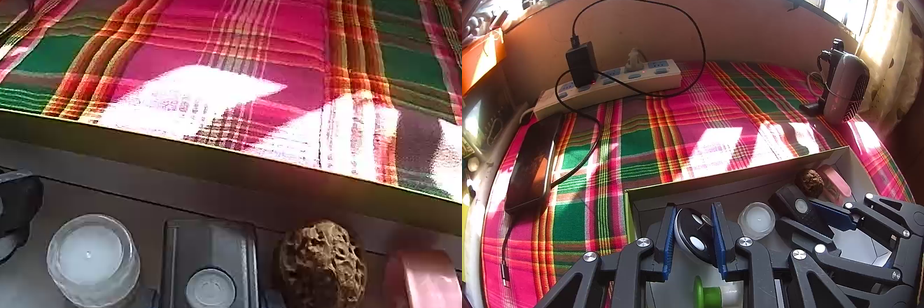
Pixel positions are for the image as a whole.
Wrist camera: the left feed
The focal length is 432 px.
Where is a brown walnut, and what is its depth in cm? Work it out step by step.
Position in the image: (320, 269)
Edges: (279, 287), (362, 259)
Apparent span = √((362 − 279)² + (287 − 259)²) = 88 px
Actual span ≈ 2.4 cm
Depth = focal length × actual span ÷ apparent span = 432 × 2.4 ÷ 88 = 11.8 cm
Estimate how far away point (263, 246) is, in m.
0.139
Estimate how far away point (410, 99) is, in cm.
19.3
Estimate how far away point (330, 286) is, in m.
0.109
